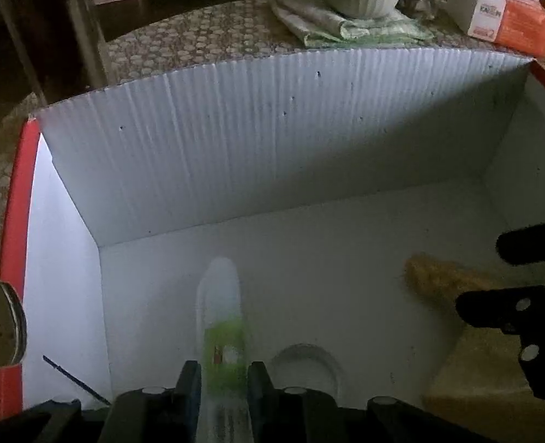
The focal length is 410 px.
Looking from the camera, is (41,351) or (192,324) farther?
(192,324)

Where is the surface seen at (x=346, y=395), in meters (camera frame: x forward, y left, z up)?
(0.185, -0.038, -0.083)

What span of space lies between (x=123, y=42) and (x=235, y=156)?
0.292 metres

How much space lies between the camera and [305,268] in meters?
0.227

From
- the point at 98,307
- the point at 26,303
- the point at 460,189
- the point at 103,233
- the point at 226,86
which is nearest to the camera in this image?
the point at 26,303

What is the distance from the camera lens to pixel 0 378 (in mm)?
84

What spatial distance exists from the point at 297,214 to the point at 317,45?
224mm

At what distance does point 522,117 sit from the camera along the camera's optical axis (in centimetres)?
21.9

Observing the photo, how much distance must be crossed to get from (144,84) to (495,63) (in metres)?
0.187

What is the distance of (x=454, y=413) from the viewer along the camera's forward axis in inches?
6.19

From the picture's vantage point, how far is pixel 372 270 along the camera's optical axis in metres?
0.228

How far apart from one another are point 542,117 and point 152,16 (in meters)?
1.622

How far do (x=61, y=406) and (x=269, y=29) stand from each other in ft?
1.381

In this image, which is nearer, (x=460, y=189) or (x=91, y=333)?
(x=91, y=333)

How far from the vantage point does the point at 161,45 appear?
1.285 ft

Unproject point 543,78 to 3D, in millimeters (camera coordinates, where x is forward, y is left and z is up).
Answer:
(193, -162, 89)

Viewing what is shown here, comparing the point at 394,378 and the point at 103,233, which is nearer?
the point at 394,378

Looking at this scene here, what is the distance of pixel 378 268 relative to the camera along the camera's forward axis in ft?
0.753

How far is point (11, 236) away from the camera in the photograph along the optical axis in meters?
0.113

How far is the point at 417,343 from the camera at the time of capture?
20.2 centimetres

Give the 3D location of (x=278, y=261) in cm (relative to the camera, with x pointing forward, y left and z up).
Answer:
(23.0, -0.3, -2.2)

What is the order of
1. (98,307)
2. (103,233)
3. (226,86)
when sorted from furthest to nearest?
(103,233) → (98,307) → (226,86)
